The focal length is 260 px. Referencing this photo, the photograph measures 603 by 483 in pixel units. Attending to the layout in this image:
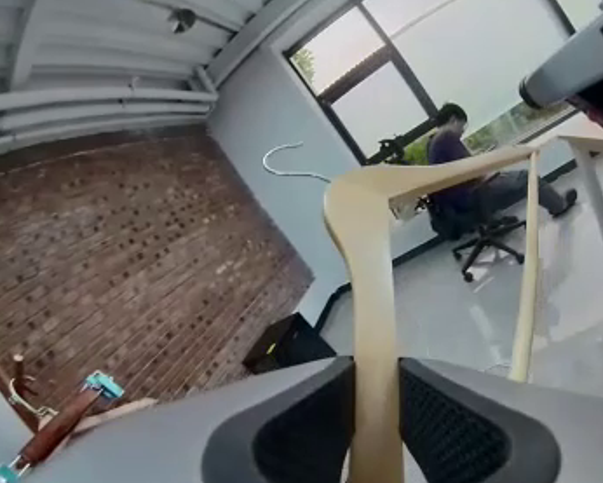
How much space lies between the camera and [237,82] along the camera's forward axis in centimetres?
258.8

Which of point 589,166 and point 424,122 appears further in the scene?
point 424,122

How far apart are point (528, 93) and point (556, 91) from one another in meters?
0.017

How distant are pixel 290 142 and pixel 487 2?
2.483m

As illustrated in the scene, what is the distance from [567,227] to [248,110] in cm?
308.0

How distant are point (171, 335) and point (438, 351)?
1.646m

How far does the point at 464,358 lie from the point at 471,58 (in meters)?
2.638

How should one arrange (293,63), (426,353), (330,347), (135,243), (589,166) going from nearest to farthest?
(589,166), (426,353), (135,243), (330,347), (293,63)

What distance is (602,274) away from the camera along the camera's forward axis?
773mm

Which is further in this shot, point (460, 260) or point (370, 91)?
point (370, 91)

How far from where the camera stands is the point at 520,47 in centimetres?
157.7

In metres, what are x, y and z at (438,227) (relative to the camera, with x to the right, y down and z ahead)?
(0.906, -0.090, 1.587)

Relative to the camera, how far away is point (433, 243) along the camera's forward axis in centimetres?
242.8

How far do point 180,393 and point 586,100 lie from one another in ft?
6.523

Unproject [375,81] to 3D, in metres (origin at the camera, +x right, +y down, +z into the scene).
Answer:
(0.671, -1.616, 2.286)

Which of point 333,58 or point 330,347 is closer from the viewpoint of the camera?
point 330,347

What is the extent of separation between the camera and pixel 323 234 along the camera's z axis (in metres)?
2.896

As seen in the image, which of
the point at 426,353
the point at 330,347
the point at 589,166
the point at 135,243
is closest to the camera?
the point at 589,166

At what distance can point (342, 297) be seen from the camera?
2986 millimetres

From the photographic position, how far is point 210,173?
265.9cm

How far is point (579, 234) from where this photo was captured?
1.066 metres

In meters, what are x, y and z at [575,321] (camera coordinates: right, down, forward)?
(1.209, 0.400, 0.756)

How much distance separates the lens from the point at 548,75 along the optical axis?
0.087 m
